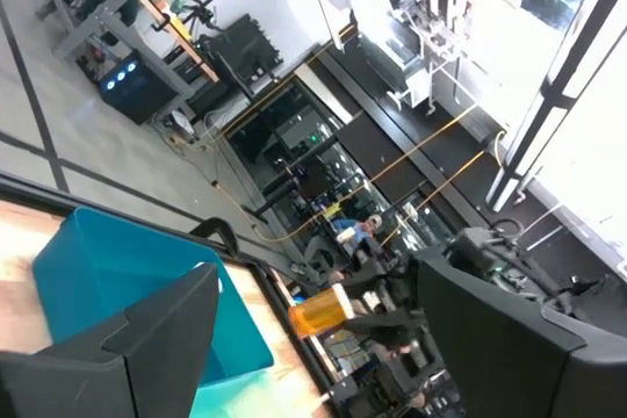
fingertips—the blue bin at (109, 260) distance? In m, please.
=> 0.375 meters
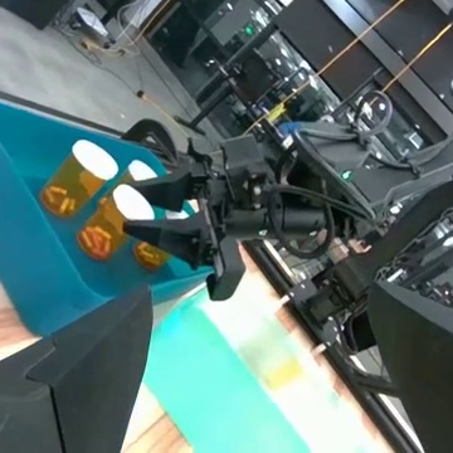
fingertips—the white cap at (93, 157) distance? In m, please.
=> 0.327 meters
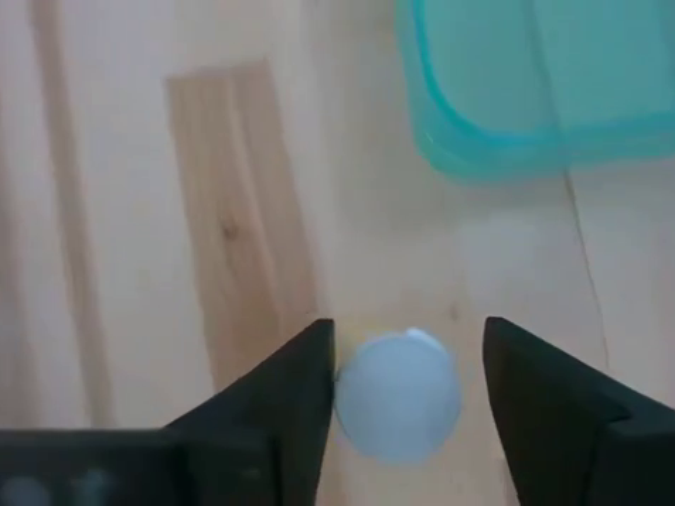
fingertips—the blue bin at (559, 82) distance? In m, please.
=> 0.124 meters
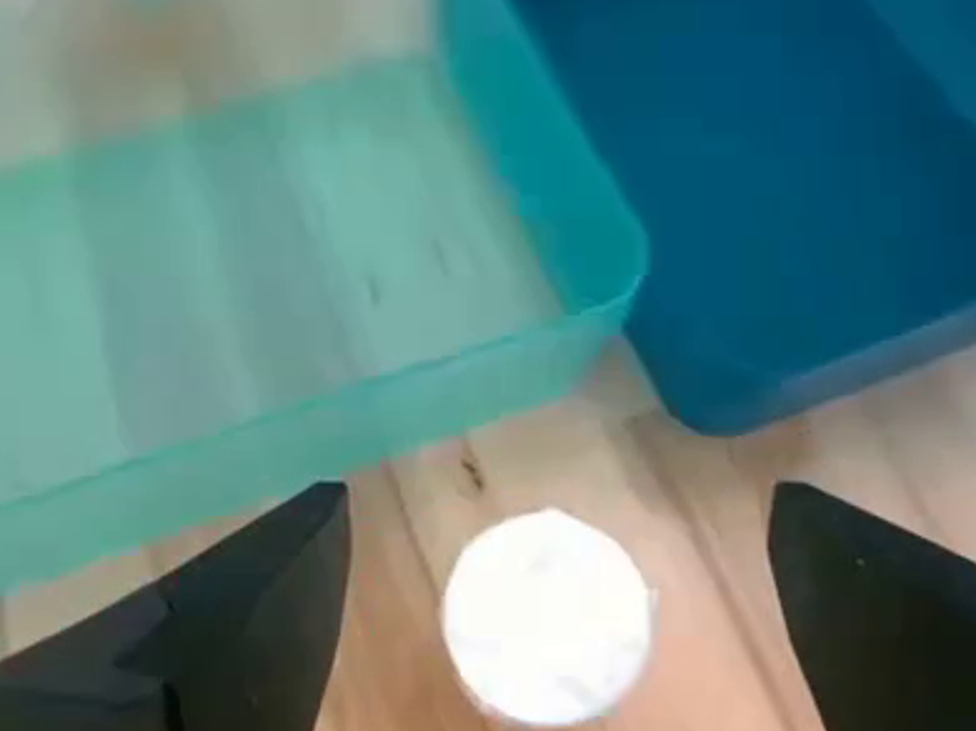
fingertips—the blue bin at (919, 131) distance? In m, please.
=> 0.297 meters
